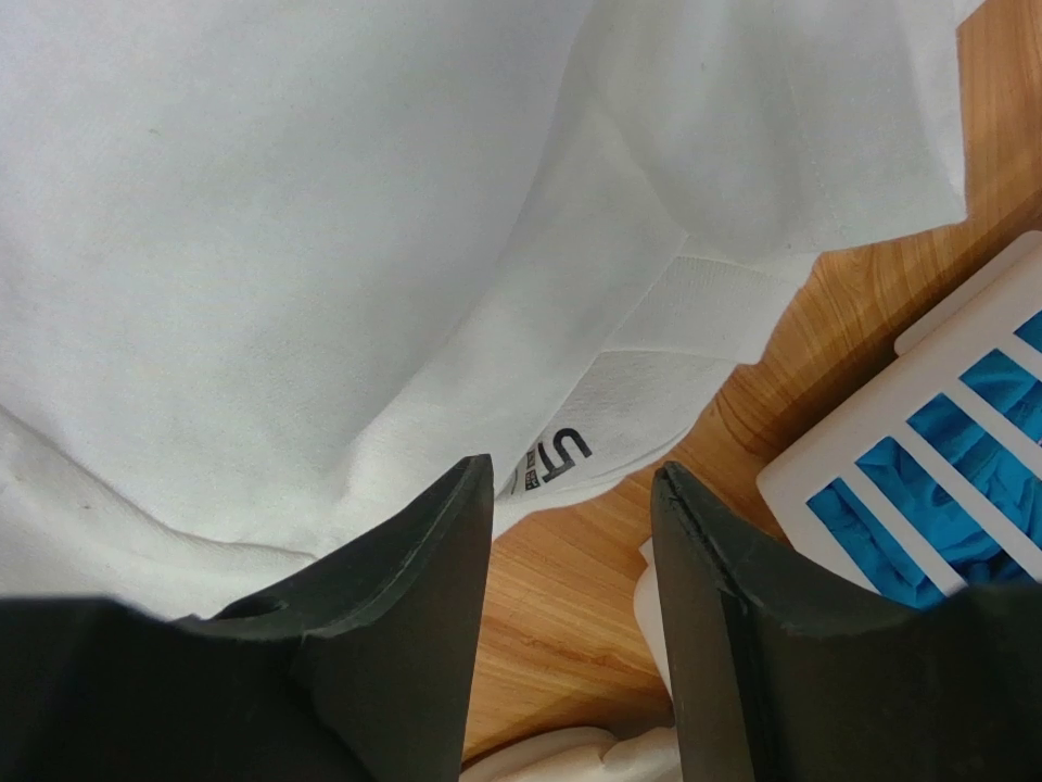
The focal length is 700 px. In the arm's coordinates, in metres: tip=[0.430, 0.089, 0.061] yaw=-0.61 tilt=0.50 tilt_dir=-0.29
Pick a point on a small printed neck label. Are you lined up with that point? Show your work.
Small printed neck label: at (564, 453)
Spot straight below the gripper: (502, 368)
Gap right in the picture: about 0.012 m
Gap up in the picture: about -0.026 m
Picture right, in the arm's axes = (cos(yaw), sin(yaw)) = (cos(-0.61), sin(-0.61)) = (0.820, -0.573)
Picture up, in the arm's axes = (-sin(yaw), cos(yaw)) = (0.573, 0.820)
Move = gap right * picture right + gap up * picture up = 0.012 * (0.820, -0.573) + (-0.026) * (0.573, 0.820) = (-0.005, -0.028) m
Target = tip + move = (0.430, 0.089) + (-0.005, -0.028) = (0.425, 0.061) m
Distance to move = sqrt((-0.005)^2 + (-0.028)^2) = 0.028 m
Lined up (within 0.02 m)? 0.028 >= 0.02, so no
